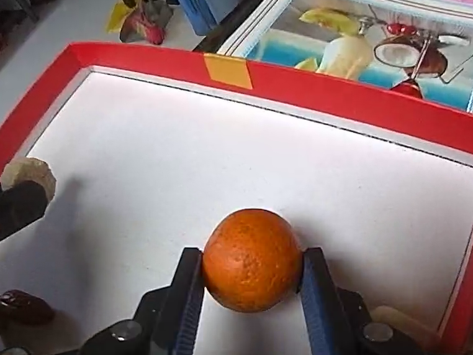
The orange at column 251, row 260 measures 3.0 centimetres across.
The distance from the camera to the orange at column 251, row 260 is 10.7 centimetres.
